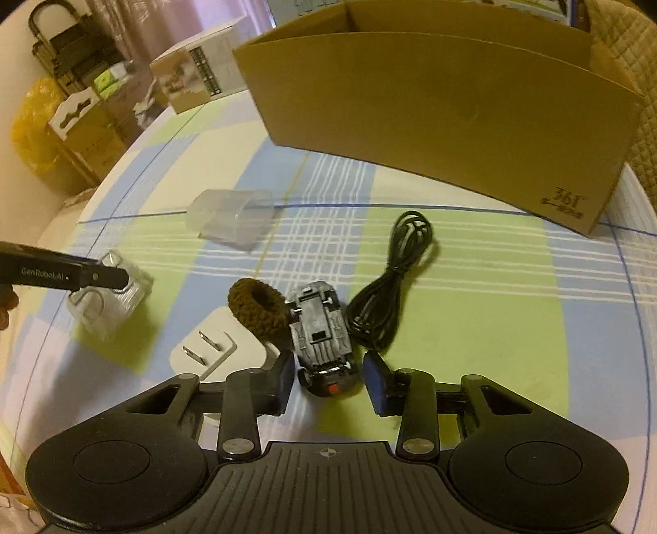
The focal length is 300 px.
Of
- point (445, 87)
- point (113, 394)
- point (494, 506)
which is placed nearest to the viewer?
point (494, 506)

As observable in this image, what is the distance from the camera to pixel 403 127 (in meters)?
0.215

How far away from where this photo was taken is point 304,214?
0.257 metres

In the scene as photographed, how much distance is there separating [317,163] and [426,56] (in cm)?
16.2

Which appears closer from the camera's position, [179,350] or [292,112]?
[179,350]

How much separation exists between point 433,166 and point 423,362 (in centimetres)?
15.9

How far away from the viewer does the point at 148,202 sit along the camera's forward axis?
34.3cm

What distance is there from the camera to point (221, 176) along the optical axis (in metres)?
0.322

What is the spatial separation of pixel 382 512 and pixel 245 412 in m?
0.044

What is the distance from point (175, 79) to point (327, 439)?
61.3cm

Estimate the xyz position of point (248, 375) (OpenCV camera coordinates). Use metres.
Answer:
(-0.025, 0.029, 0.092)

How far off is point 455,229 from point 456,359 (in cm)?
10.0

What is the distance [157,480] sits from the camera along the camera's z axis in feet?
0.137

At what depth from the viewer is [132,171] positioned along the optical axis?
16.31 inches

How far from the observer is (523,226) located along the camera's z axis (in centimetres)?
20.1

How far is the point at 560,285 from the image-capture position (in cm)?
16.9

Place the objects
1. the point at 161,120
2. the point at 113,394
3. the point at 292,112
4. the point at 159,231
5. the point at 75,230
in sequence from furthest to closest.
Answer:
1. the point at 161,120
2. the point at 75,230
3. the point at 159,231
4. the point at 292,112
5. the point at 113,394

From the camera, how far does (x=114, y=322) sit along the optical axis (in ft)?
0.748

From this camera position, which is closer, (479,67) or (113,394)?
(479,67)

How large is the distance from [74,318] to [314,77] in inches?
14.07

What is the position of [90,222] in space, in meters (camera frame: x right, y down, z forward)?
(-0.375, -0.096, 0.371)

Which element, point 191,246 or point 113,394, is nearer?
point 113,394

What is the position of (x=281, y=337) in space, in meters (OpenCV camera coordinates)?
(-0.028, 0.031, 0.176)
